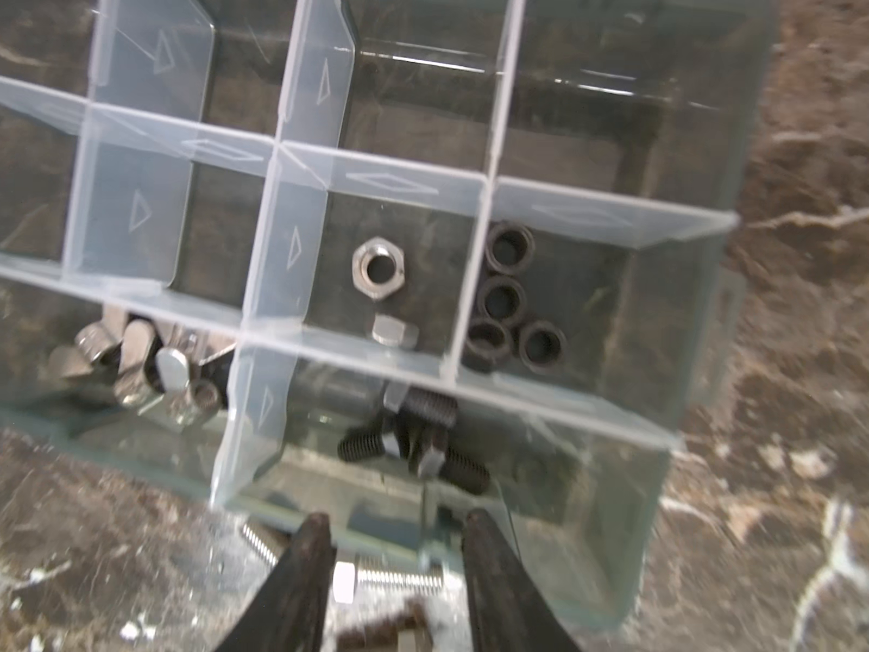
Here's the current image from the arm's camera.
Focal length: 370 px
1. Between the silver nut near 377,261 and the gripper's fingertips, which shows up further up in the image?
the silver nut near 377,261
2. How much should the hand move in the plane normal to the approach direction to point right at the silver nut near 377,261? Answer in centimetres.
left: 1.0 centimetres, then up: 3.4 centimetres
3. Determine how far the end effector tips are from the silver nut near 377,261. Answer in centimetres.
11.3 centimetres
